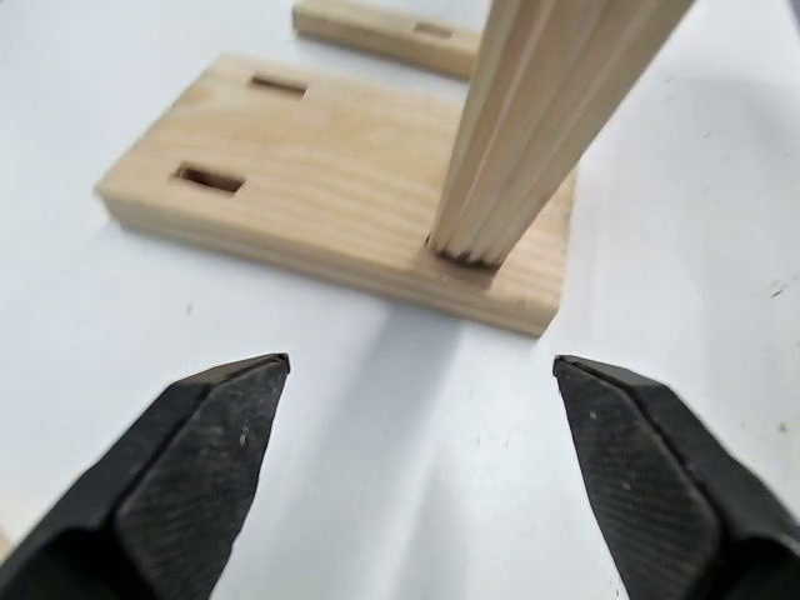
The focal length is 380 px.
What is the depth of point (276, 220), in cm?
18.5
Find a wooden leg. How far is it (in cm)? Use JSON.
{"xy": [559, 61], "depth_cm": 9.1}
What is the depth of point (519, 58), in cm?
9.3
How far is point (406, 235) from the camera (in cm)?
18.4
